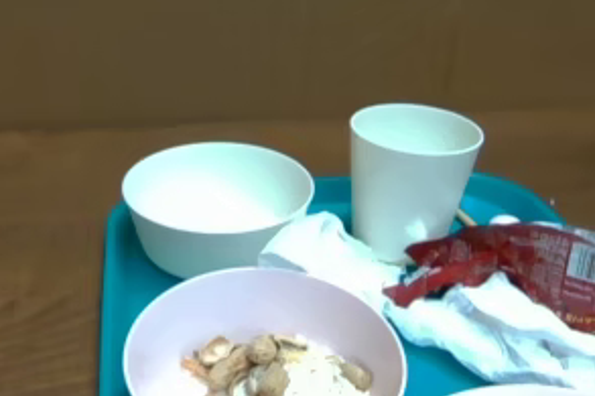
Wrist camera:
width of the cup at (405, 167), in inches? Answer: That'd be about 2.5 inches.
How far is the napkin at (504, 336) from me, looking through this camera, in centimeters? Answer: It's roughly 32.4 centimeters from the lens.
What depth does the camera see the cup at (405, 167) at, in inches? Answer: Looks like 14.8 inches.
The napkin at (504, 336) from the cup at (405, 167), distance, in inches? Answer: They're about 4.2 inches apart.
